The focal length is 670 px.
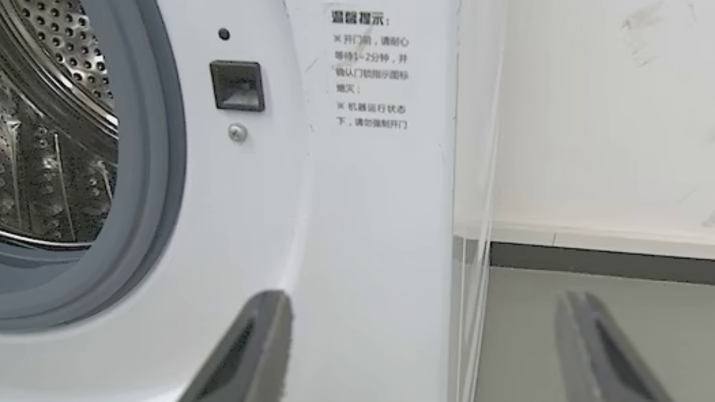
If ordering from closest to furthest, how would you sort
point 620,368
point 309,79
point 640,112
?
point 620,368 < point 309,79 < point 640,112

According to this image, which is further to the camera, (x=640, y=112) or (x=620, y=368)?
(x=640, y=112)

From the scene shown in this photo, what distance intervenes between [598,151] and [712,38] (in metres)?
0.190

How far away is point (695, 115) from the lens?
0.826 m

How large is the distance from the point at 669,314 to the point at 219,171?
754mm

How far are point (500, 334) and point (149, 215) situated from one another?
0.618m

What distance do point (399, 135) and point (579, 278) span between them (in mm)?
757

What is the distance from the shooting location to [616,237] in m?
0.926

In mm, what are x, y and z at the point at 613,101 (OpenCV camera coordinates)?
(325, -127, 846)

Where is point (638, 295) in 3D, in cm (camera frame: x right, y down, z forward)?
(40.0, 13.2, 92.4)

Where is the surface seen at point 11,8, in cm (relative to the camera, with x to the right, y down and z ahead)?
(-37.7, -20.8, 78.3)

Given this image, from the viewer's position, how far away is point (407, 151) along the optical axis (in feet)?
0.935

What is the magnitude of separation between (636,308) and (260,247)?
70.7 centimetres

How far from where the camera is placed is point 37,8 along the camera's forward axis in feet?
2.560

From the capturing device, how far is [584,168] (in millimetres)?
900

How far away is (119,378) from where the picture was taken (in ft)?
1.427

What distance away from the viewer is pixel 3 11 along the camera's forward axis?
78.3 centimetres

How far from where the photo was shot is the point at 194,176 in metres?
0.344

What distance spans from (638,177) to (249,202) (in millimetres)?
694

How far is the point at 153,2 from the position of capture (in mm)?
304

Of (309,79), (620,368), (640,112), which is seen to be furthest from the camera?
(640,112)
